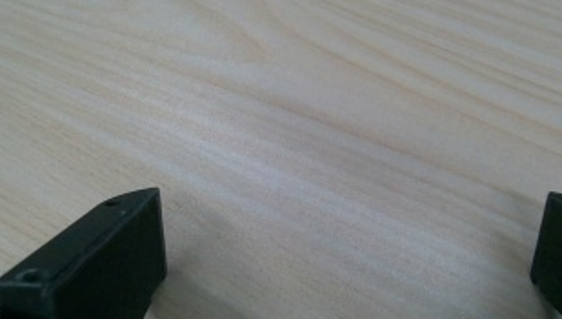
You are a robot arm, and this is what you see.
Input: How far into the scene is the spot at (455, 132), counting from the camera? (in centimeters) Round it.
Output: Roughly 11 centimeters.
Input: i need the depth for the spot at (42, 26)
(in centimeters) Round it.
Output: Roughly 15 centimeters.
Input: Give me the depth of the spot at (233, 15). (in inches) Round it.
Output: Roughly 6 inches.
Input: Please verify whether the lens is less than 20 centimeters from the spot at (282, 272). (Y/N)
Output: Y.
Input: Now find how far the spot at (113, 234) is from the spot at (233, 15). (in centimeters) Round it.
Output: Roughly 10 centimeters.
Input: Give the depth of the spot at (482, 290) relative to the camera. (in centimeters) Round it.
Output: Roughly 9 centimeters.
